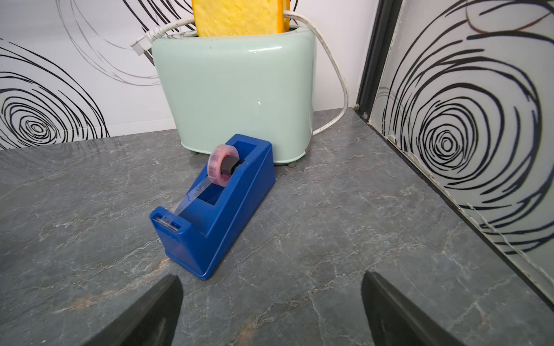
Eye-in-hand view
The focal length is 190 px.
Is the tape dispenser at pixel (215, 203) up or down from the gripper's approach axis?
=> Down.
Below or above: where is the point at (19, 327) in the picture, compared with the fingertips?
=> Below.
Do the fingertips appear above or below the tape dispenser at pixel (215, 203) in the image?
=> Below.
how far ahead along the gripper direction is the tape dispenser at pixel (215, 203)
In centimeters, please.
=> ~10 centimeters.
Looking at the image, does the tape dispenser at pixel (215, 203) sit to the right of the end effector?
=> No.
